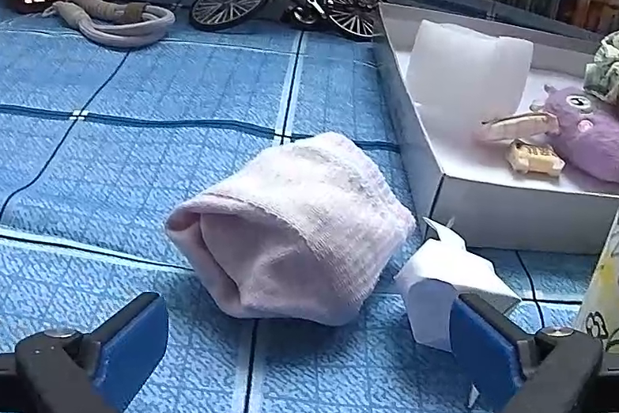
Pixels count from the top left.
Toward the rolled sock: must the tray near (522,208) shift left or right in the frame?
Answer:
left
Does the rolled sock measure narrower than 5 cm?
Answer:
No.
